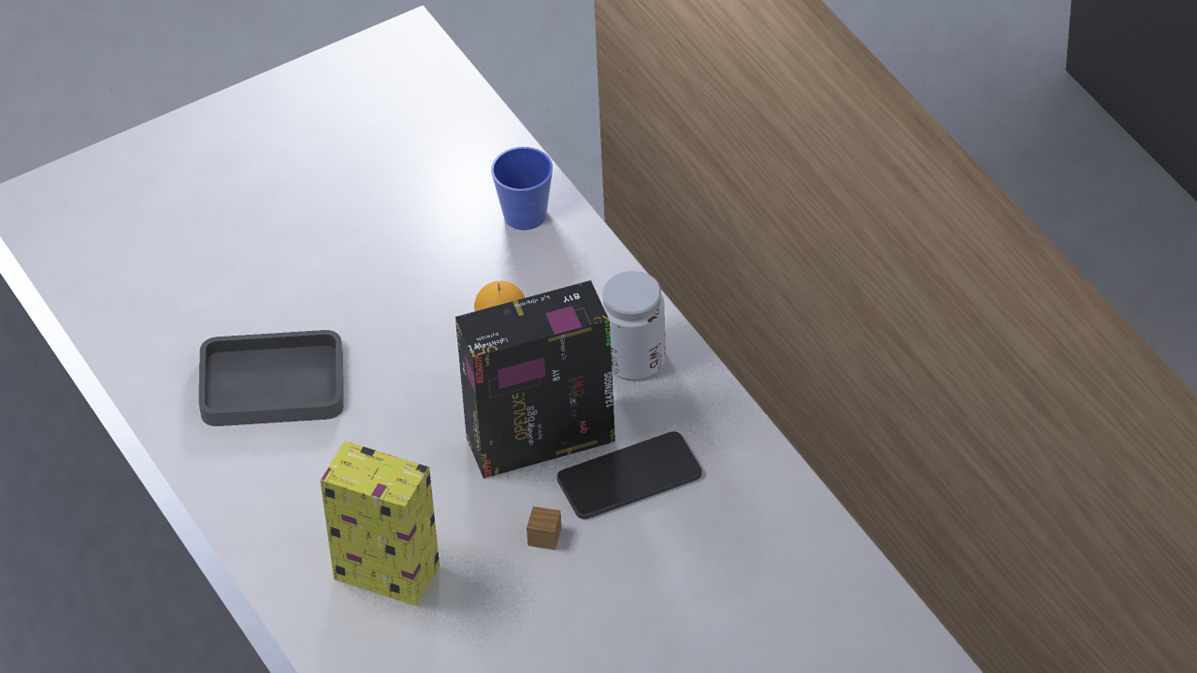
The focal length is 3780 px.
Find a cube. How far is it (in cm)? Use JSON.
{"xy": [543, 527], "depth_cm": 412.4}
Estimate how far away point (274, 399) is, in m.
4.300
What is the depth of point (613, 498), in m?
4.178
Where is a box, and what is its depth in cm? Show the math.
Pixel: (381, 522)
Edge pixels: (327, 528), (434, 517)
Span in the image = sqrt((434 - 327)**2 + (528 - 517)**2) = 108 px
True span ~ 11.6 cm
Depth = focal length * true span / span in the image = 3780 * 11.6 / 108 = 406.0 cm
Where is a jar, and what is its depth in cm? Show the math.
Pixel: (635, 323)
Edge pixels: (627, 271), (644, 377)
Span in the image = sqrt((644 - 627)**2 + (377 - 271)**2) = 107 px
True span ~ 12.6 cm
Depth = focal length * true span / span in the image = 3780 * 12.6 / 107 = 445.1 cm
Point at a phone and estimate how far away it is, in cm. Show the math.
Pixel: (628, 475)
Edge pixels: (567, 497), (691, 452)
Span in the image = sqrt((691 - 567)**2 + (497 - 452)**2) = 132 px
True span ~ 15.0 cm
Depth = focal length * true span / span in the image = 3780 * 15.0 / 132 = 429.5 cm
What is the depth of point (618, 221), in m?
5.176
